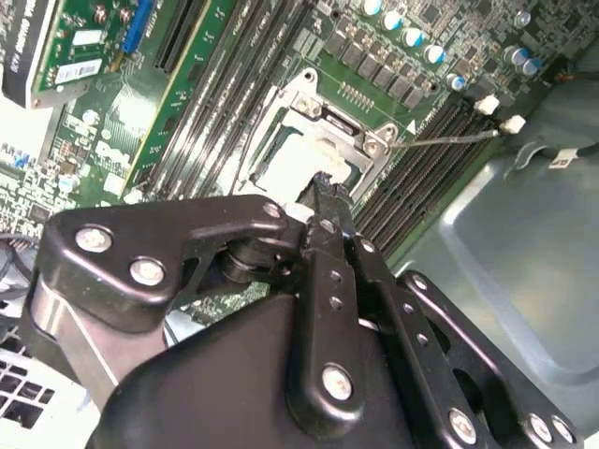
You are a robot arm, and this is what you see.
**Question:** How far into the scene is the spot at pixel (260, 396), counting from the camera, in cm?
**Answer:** ~6.1 cm.

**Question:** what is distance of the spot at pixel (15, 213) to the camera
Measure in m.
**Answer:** ~0.236 m.

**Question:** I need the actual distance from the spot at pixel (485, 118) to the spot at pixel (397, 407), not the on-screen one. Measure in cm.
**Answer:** ~18.7 cm.

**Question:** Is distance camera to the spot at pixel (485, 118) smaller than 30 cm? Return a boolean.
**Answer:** True

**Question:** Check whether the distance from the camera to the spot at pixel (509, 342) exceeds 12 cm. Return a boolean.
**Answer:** True

